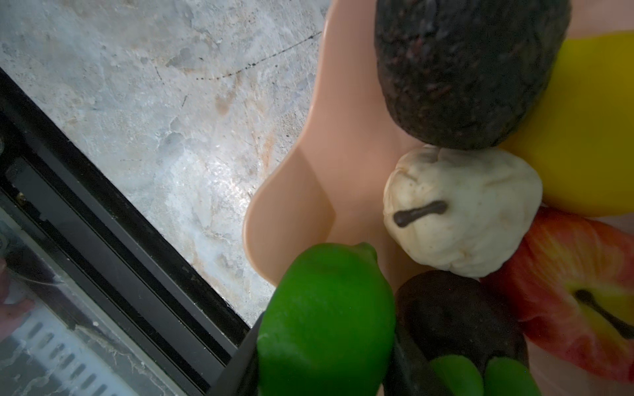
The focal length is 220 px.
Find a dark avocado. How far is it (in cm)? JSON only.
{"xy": [465, 55], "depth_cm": 5.7}
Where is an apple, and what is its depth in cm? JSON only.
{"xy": [564, 282], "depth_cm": 9.2}
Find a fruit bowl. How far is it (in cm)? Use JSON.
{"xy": [318, 202], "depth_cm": 11.8}
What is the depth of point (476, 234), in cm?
8.2
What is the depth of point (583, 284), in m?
0.090
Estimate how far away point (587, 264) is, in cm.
8.9
